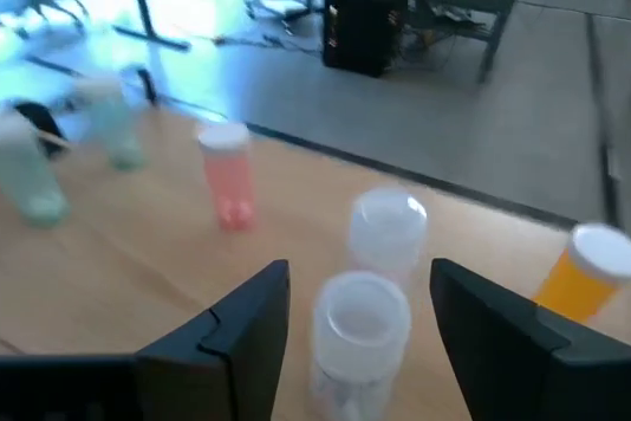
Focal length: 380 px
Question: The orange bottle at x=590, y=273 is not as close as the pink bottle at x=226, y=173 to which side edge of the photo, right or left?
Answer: left

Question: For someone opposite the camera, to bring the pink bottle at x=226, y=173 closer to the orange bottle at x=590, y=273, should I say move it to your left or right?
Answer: left

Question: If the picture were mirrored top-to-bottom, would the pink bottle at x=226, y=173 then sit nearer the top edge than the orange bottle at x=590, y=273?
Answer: no

